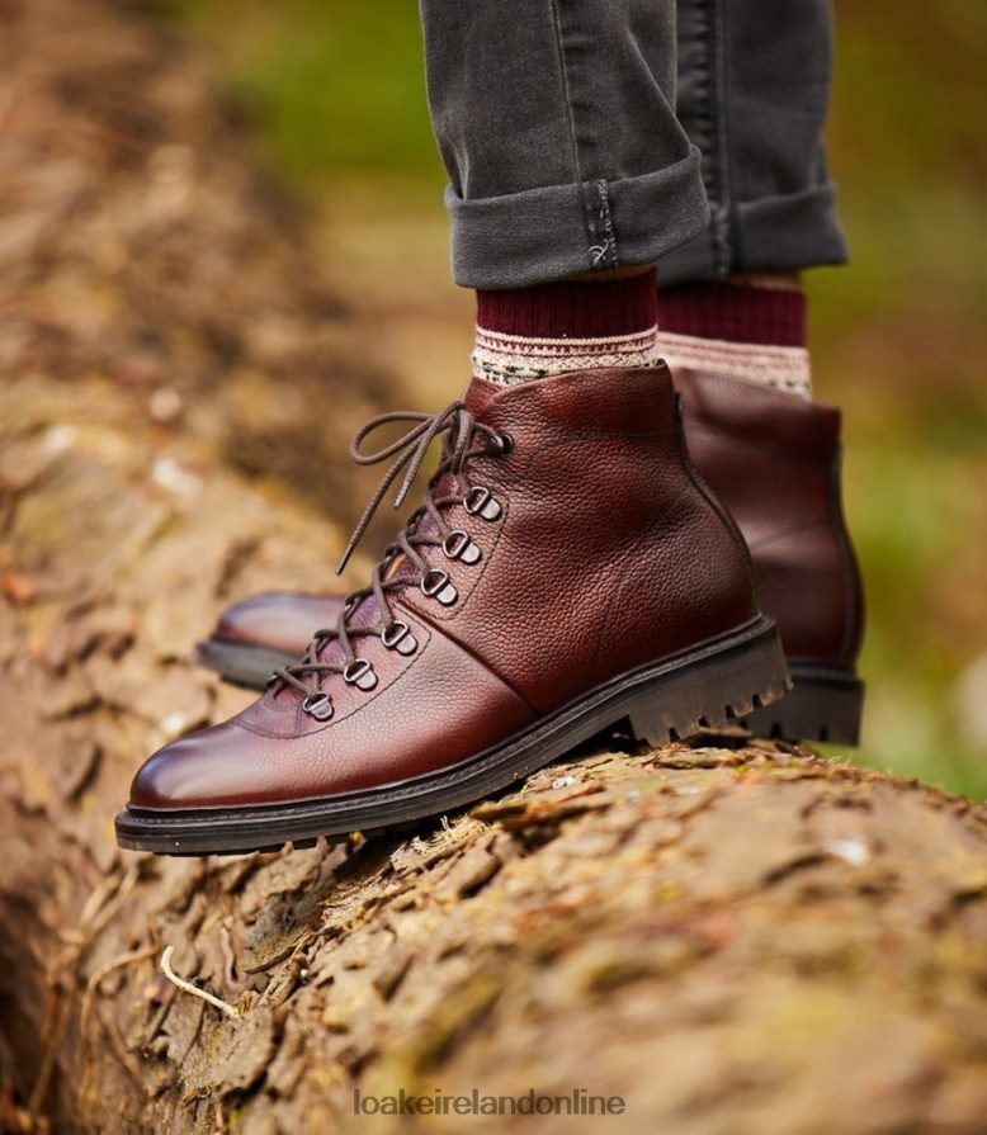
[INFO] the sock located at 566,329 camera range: 86 cm
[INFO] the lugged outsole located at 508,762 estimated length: 30 cm
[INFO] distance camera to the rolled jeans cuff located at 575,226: 83 cm
